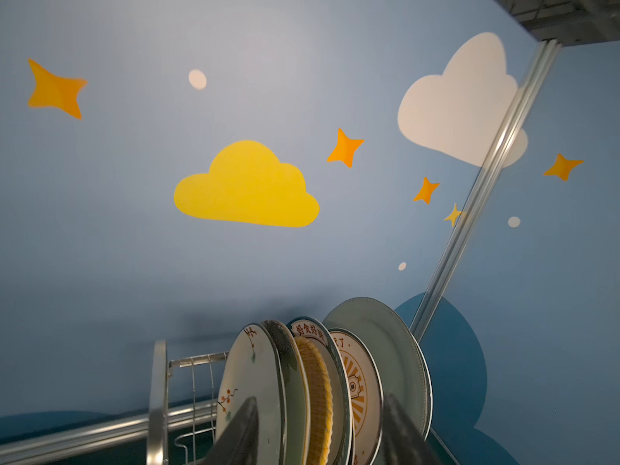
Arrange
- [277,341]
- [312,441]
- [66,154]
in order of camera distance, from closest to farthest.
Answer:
[312,441] → [277,341] → [66,154]

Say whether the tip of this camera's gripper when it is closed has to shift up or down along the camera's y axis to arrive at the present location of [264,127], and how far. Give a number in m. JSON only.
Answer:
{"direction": "up", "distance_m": 0.210}

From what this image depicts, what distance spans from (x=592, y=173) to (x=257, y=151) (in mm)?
664

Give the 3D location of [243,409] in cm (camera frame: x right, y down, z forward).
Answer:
(-2.4, 5.9, 8.9)

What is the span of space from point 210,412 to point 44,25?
0.627m

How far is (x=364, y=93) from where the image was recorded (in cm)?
47.1

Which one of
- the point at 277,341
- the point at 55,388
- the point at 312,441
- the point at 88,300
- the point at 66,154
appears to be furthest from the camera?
the point at 55,388

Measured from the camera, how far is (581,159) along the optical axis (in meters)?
0.538

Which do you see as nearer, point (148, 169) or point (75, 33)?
point (75, 33)

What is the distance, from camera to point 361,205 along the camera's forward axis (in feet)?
1.863

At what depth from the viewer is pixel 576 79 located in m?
0.561

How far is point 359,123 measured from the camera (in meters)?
0.489

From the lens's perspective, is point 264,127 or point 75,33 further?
point 264,127

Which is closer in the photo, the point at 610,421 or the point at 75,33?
the point at 75,33

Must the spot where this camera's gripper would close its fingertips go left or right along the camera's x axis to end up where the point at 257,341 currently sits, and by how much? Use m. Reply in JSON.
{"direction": "left", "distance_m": 0.067}

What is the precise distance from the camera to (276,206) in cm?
48.5

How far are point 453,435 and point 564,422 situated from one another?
290 mm

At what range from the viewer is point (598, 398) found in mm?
467

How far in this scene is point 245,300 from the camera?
539 millimetres

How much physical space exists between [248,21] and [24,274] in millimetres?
443

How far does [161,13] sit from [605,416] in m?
0.948

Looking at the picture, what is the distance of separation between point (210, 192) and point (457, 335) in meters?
0.746

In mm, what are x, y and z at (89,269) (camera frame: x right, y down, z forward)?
(-332, 53, 400)

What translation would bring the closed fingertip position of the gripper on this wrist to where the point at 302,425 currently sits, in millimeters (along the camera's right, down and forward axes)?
(-9, 116, 149)

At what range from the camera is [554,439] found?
514 millimetres

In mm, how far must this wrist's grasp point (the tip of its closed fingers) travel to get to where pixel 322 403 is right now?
204

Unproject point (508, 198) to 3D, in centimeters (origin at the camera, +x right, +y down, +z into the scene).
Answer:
(50.2, -7.7, 64.8)
